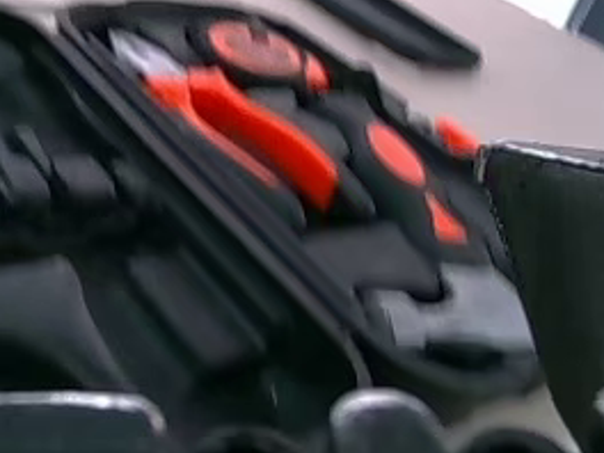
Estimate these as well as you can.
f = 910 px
- Estimate the camera's range to the spot at (412, 300). In centimetres, please.
- 30.4 centimetres
- Can you tell how far the spot at (557, 53) is from the camera in centimetres?
- 72.5 centimetres
- Depth difference? the spot at (241, 156) vs. the spot at (106, 264). In centimetres, please.
- 5.2 centimetres
- Estimate depth: the spot at (442, 145). In centimetres, please.
- 40.4 centimetres
